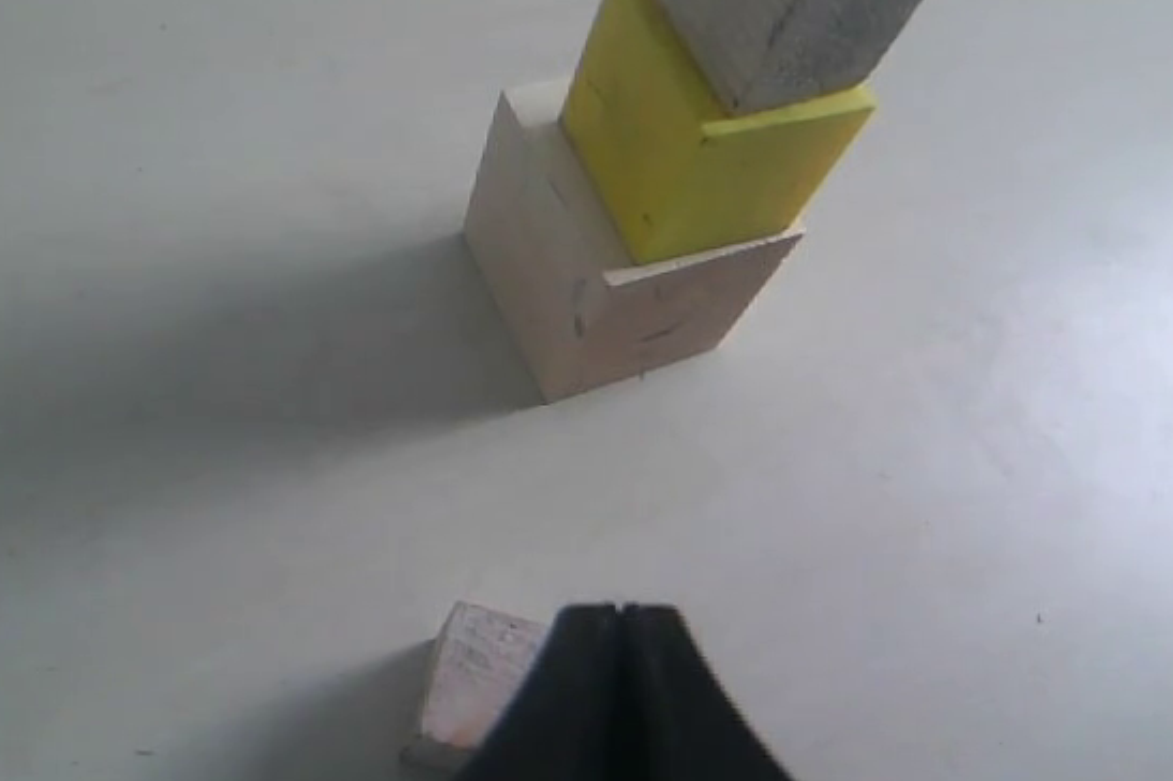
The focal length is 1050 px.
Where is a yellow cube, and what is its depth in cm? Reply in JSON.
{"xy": [691, 177], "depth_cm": 29.3}
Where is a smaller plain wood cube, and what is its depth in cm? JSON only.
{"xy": [595, 320], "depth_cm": 34.1}
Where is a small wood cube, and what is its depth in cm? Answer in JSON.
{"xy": [785, 20], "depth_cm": 25.8}
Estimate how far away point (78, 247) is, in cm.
36.1
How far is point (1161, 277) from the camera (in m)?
0.530
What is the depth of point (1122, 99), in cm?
59.0
